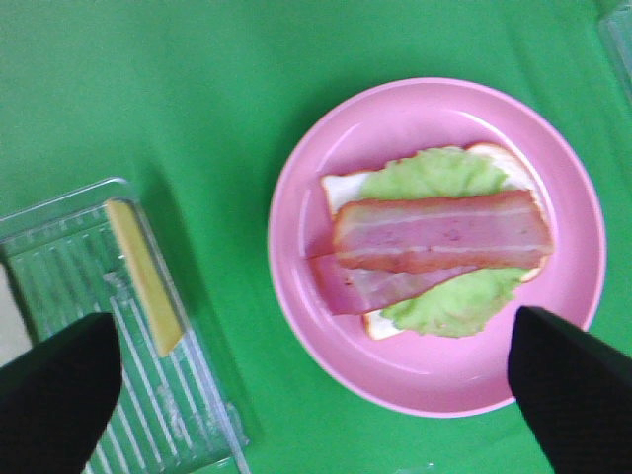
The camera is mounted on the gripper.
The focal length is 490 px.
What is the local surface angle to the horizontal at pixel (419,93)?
57 deg
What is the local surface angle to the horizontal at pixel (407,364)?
16 deg
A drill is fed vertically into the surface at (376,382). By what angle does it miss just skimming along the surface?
37 deg
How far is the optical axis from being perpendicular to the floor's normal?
85 deg
